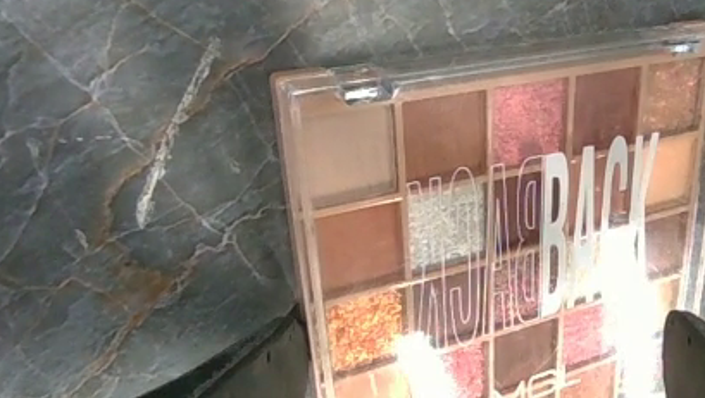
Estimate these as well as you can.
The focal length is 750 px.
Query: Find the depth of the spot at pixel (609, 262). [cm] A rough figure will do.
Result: 17 cm
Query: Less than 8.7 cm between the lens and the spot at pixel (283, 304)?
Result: Nope
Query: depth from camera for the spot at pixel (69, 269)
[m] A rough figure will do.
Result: 0.14 m
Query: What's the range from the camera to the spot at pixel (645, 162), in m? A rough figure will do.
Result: 0.17 m
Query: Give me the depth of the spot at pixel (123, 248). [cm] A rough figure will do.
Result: 14 cm
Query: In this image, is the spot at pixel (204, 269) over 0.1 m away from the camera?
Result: Yep
